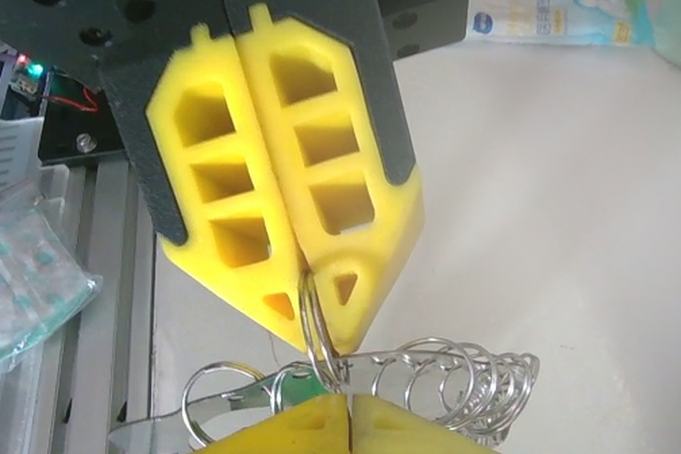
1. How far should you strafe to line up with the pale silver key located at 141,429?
10.8 cm to the left.
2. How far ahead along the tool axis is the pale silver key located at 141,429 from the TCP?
12.9 cm in the pointing direction.
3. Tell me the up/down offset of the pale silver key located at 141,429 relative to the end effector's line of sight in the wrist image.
A correction of 14.2 cm down.
